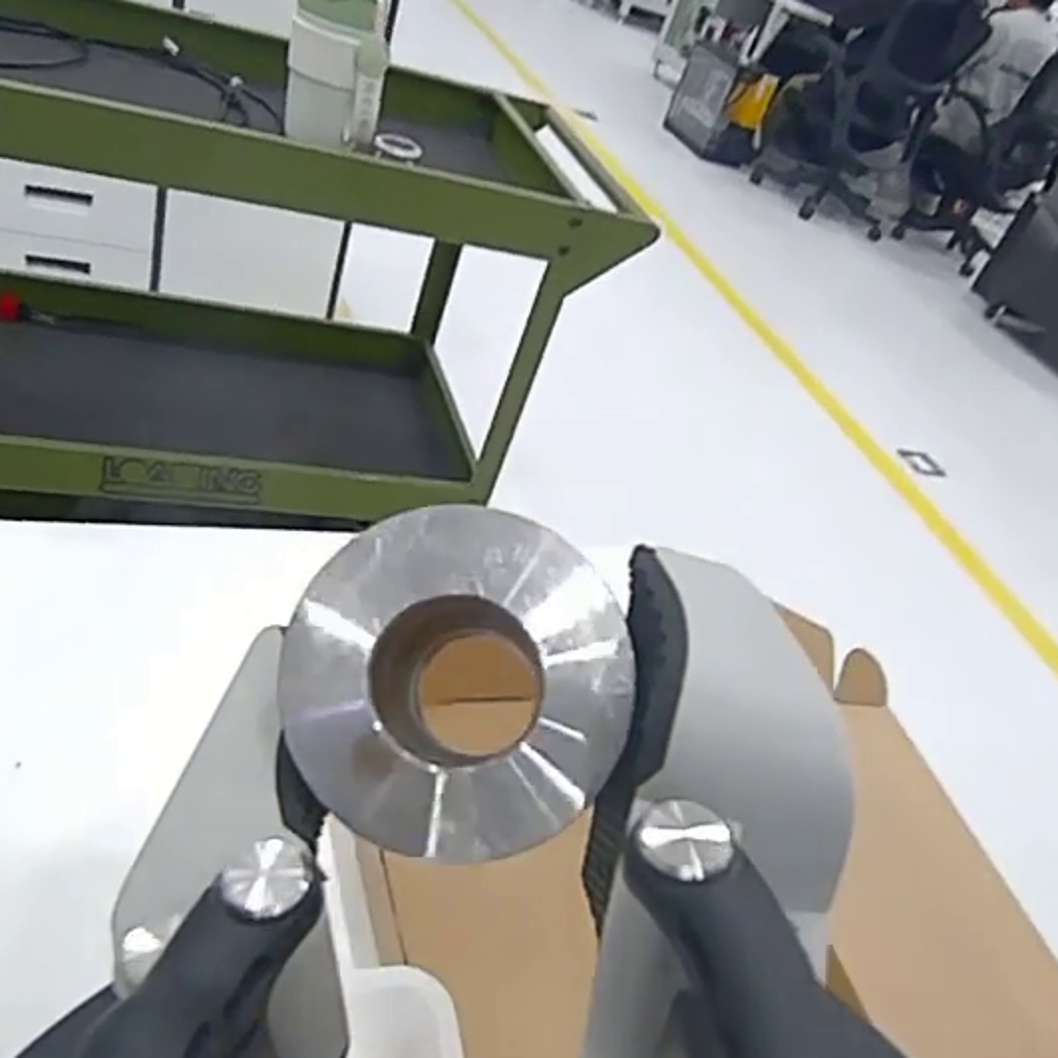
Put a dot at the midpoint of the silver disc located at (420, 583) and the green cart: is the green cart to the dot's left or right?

Left.

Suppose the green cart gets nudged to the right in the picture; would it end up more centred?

Yes.

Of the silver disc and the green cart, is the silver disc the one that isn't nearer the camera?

No.

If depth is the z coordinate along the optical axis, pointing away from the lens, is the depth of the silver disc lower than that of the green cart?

Yes.

